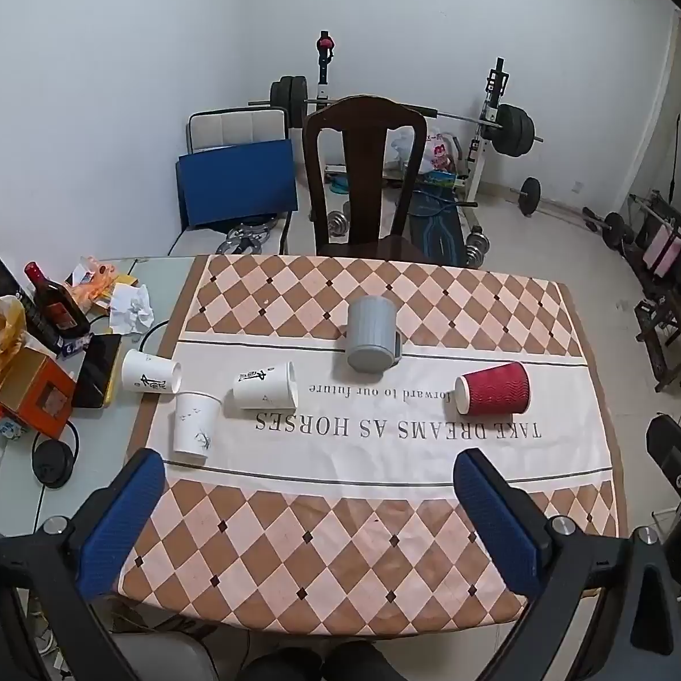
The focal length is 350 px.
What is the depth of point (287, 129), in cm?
116.9
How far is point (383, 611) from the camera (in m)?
0.369
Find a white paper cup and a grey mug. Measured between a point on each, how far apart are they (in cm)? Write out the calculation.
White paper cup: at (266, 385), depth ≈ 50.8 cm
Grey mug: at (371, 333), depth ≈ 53.4 cm
Gap across the image ≈ 17.7 cm
Depth gap = 53.4 − 50.8 = 2.6 cm
Total distance = √(gap across the image² + depth gap²) = √(17.7² + 2.6²) = 17.9 cm
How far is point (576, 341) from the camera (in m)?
0.605
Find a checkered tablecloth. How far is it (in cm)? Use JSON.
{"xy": [362, 538], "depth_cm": 43.4}
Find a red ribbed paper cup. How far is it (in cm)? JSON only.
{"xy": [494, 387], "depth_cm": 48.2}
